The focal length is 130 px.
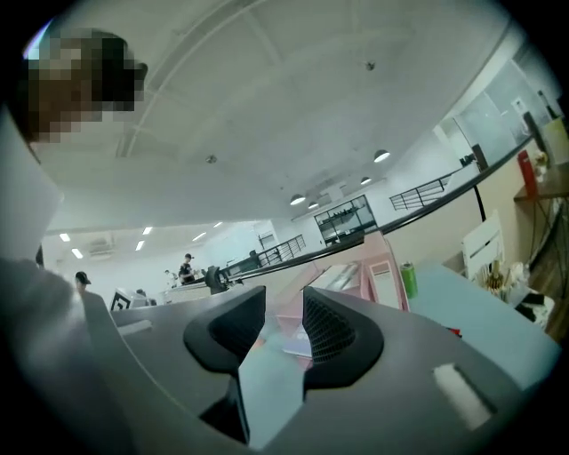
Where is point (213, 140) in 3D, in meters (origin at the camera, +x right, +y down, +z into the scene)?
(-1.523, -1.744, 2.398)

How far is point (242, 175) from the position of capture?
388.4 cm

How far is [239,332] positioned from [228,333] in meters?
0.010

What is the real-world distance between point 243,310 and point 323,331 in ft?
0.184

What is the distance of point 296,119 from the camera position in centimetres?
272.9

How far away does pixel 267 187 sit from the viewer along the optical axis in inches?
192.86

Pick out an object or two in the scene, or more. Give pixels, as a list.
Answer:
- organizer [360, 275]

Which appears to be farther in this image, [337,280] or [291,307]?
[337,280]

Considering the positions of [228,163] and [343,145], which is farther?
[343,145]

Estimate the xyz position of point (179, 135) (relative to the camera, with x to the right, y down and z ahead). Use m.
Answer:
(-2.019, -1.658, 1.876)

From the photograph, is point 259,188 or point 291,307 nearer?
point 291,307

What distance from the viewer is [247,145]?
293.2 cm

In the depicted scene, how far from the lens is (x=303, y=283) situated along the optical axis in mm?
451

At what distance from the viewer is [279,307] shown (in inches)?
13.09

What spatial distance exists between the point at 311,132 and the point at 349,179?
3.871 metres

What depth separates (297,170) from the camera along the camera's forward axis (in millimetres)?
4688

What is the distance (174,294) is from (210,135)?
295.9 cm

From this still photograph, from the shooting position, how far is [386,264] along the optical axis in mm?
226
